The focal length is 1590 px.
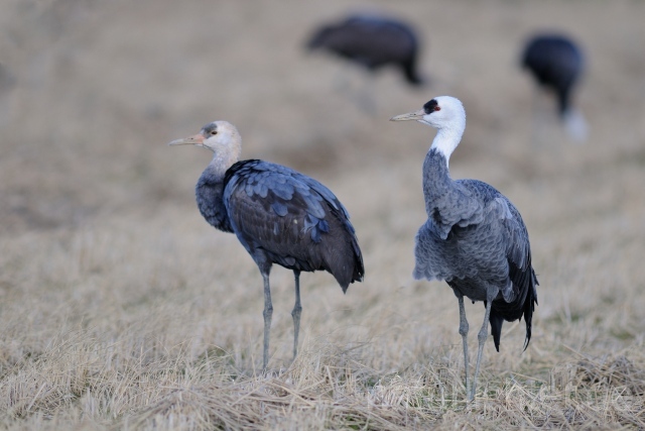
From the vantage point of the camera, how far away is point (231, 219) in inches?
406

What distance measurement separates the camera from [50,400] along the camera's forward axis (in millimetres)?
8406

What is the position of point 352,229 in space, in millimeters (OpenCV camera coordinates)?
(189, 90, 10125)

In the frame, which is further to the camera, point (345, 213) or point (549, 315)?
point (549, 315)

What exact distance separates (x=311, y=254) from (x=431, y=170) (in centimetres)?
134

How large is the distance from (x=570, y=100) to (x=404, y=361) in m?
21.5

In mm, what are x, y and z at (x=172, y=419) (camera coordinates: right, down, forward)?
(-699, 950, 7437)

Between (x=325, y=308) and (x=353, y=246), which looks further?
(x=325, y=308)

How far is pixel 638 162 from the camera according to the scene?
25.3 meters

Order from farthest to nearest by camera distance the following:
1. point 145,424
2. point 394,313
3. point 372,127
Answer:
point 372,127, point 394,313, point 145,424

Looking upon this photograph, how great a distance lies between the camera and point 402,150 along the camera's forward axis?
26.4 metres

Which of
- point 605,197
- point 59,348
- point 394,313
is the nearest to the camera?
point 59,348

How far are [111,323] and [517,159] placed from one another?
53.9ft

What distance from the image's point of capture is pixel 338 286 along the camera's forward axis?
14.5 m

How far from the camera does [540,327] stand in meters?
12.7

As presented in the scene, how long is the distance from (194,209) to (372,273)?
4648 mm

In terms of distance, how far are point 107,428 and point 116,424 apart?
0.29 feet

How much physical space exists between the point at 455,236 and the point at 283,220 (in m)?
1.26

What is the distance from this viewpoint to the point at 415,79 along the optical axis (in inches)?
1177

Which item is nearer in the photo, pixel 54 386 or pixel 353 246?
pixel 54 386

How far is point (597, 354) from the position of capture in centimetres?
1117

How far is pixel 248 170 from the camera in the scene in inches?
407

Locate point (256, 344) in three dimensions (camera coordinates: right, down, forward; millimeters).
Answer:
(-448, 876, 10820)
